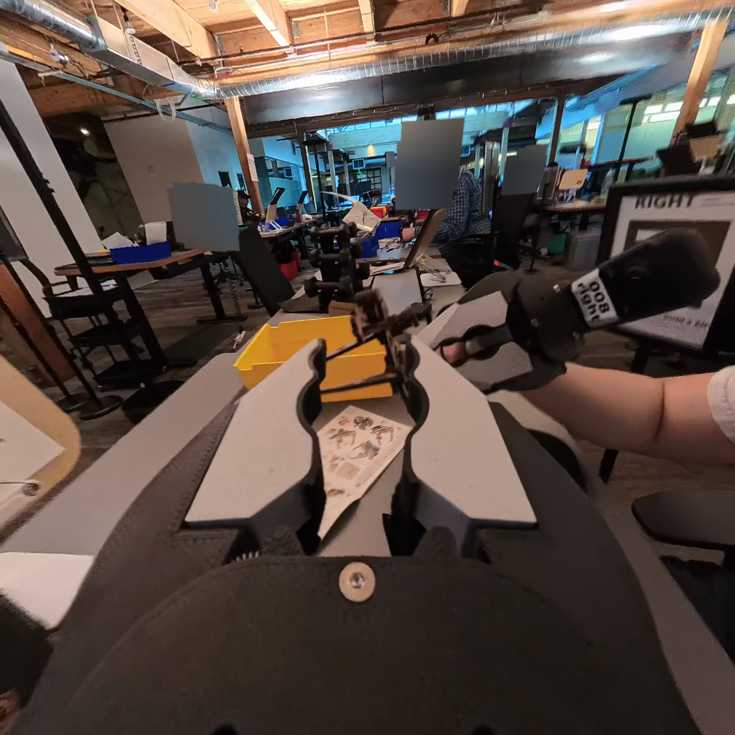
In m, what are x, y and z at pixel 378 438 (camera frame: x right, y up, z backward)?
(0.018, -0.113, -0.494)

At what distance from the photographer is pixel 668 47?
14.559ft

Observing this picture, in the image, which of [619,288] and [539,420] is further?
[539,420]

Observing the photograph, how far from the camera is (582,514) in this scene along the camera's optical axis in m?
0.063

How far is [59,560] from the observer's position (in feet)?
1.176

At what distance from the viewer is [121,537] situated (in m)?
0.060

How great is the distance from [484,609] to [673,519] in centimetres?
61.4

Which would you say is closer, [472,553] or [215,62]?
[472,553]

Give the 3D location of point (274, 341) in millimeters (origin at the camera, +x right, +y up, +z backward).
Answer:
(-223, 63, -737)

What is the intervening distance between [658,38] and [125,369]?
7862 millimetres

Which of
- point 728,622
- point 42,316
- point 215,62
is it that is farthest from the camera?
point 215,62

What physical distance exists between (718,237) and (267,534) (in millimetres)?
791

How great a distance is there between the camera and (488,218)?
1.848 meters

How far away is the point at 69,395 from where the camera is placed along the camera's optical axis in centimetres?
206.7

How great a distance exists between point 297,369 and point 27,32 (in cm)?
619.0

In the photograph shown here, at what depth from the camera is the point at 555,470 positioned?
73 mm

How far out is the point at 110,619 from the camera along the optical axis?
0.162 ft

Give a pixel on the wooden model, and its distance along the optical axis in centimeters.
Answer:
(378,322), 16.8 centimeters

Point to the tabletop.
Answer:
(191,429)
